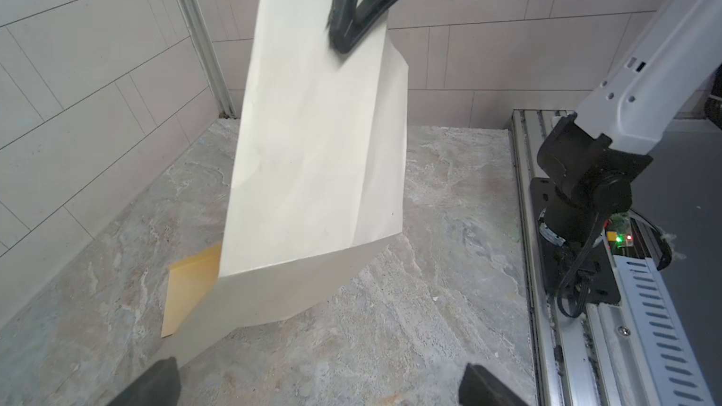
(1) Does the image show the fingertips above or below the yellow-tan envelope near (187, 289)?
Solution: Below.
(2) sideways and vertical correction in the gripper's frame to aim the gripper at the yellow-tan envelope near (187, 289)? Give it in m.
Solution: Left by 0.195 m; down by 0.248 m.
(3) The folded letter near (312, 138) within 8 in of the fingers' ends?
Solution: Yep.
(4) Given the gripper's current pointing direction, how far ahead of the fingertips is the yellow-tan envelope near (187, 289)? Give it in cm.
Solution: Roughly 31.0 cm.
